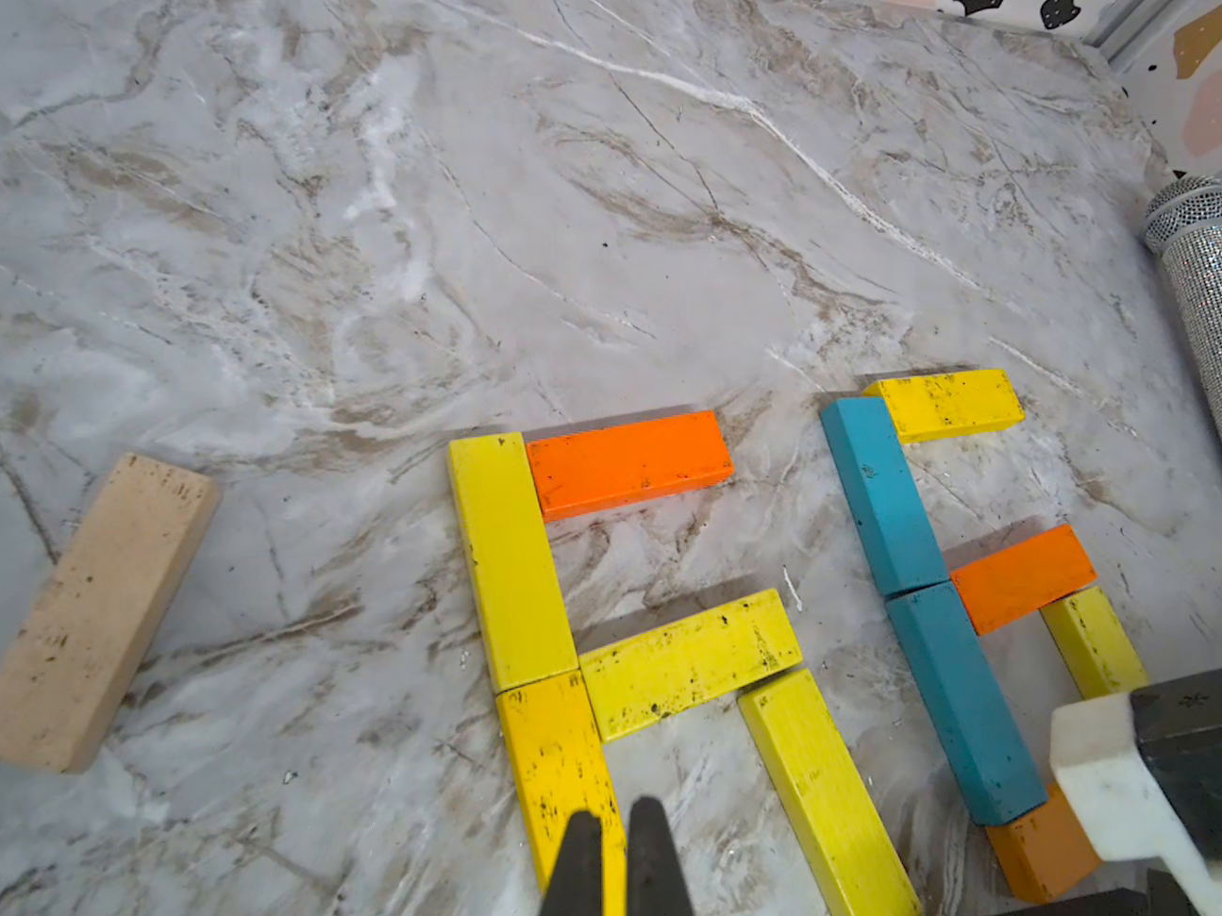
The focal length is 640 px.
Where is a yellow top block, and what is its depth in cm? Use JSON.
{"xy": [851, 855], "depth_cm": 23.1}
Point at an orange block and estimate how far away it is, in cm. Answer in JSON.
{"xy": [637, 462], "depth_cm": 26.3}
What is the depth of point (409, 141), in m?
0.307
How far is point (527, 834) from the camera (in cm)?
21.1
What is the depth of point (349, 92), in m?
0.306
